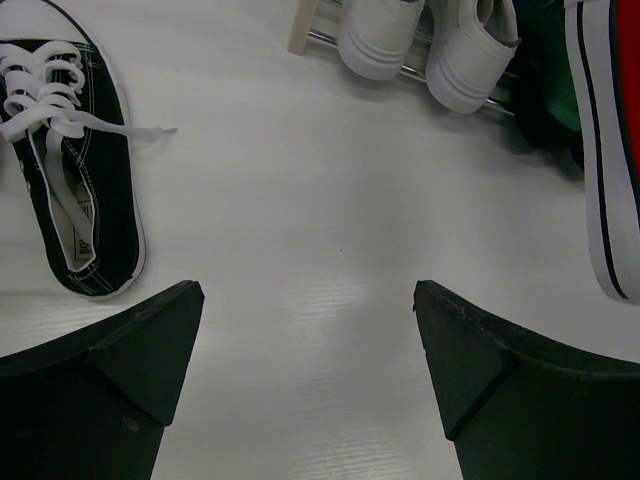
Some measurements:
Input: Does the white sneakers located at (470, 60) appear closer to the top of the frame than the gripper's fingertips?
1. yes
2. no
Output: 1
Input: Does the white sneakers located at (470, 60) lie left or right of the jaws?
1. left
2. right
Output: 2
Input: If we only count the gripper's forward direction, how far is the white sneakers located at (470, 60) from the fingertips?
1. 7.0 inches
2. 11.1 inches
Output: 2
